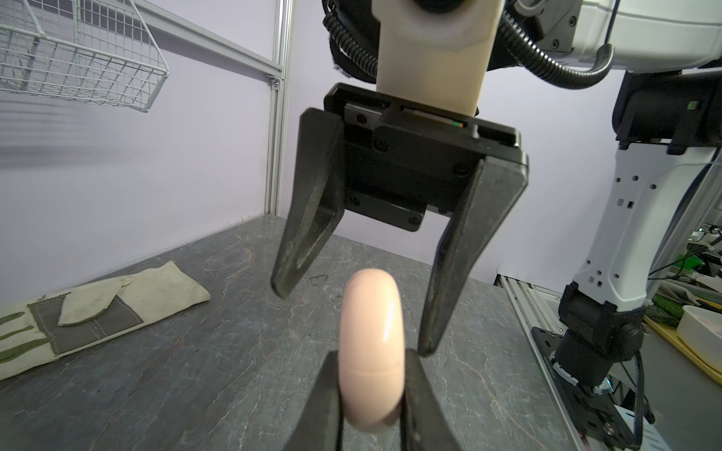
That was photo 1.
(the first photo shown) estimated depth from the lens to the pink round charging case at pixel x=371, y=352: 7.2 cm
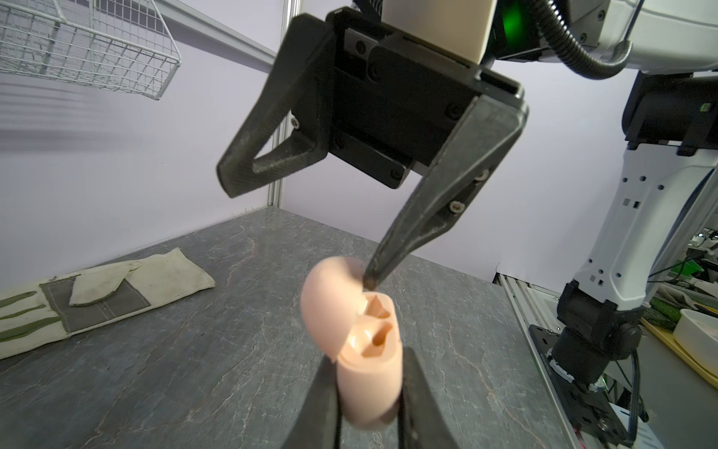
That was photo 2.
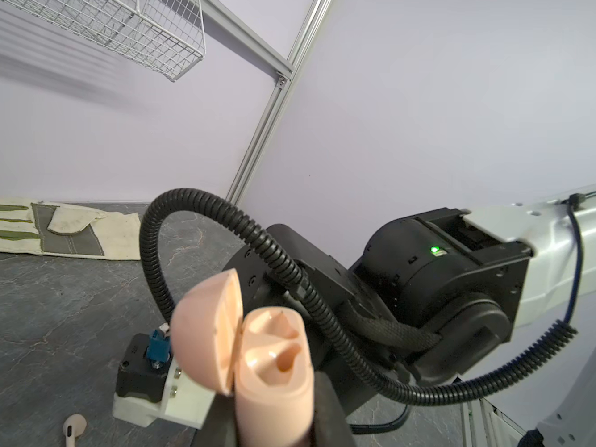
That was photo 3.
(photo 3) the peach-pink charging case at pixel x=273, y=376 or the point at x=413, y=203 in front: the peach-pink charging case at pixel x=273, y=376
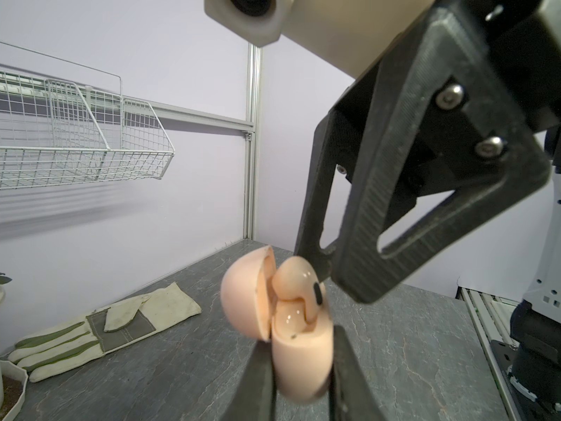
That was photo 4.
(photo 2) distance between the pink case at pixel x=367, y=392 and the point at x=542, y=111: 74.4 cm
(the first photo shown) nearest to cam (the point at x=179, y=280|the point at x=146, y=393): the point at x=146, y=393
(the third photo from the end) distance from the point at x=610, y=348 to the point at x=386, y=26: 46.5 cm
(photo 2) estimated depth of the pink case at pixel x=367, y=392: 6.8 cm
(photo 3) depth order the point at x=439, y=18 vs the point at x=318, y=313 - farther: the point at x=439, y=18
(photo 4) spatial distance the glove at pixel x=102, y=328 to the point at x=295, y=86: 77.4 cm
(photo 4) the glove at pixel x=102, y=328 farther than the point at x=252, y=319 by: 37.0 cm
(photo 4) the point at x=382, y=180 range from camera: 6.6 cm
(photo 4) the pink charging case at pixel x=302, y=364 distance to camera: 6.9 cm
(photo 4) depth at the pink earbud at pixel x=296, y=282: 8.4 cm
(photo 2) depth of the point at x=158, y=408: 24.5 cm
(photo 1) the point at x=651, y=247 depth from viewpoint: 31.3 cm
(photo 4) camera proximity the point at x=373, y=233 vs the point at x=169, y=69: the point at x=373, y=233
